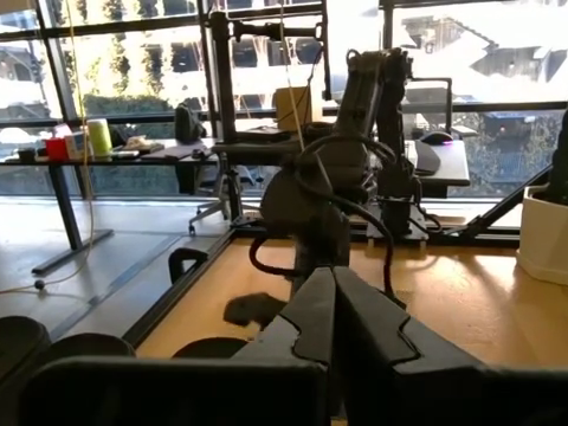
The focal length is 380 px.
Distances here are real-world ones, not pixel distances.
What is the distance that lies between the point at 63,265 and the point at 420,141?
8.271ft

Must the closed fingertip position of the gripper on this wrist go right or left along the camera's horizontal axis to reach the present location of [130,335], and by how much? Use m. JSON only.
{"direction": "left", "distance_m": 0.226}

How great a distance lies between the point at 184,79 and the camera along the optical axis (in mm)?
3422

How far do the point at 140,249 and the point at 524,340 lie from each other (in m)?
2.791

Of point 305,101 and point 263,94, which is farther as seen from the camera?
point 263,94

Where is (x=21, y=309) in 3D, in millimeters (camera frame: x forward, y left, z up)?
(2208, 1498, -552)

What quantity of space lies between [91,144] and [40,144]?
0.470 meters

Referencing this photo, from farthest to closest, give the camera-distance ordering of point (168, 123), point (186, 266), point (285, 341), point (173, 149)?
point (168, 123), point (173, 149), point (186, 266), point (285, 341)

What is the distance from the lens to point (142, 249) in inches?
114.25

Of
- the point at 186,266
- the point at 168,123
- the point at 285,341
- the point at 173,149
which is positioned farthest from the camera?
the point at 168,123

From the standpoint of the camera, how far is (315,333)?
0.217 feet

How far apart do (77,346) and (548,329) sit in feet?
1.862

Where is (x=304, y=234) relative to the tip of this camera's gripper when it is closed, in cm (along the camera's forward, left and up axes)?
(25.5, -0.6, -0.1)

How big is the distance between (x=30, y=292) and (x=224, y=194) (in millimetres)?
1423

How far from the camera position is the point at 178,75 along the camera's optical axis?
11.225ft

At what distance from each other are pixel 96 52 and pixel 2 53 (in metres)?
1.006

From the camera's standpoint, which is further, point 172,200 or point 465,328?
point 172,200

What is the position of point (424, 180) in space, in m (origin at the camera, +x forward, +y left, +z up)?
(1.026, -0.380, 0.088)

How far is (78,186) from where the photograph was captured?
3.685 meters

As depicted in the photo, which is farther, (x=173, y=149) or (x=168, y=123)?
(x=168, y=123)

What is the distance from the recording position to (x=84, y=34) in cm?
346.8

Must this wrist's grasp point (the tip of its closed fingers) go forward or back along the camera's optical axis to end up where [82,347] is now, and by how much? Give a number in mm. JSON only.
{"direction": "forward", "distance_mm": 146}

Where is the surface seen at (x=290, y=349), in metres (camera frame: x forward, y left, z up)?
(0.060, -0.001, -0.022)

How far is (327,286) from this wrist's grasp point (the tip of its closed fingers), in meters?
0.022

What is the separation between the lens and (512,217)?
779 mm

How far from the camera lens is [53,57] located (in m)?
3.592

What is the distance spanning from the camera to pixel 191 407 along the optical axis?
36 millimetres
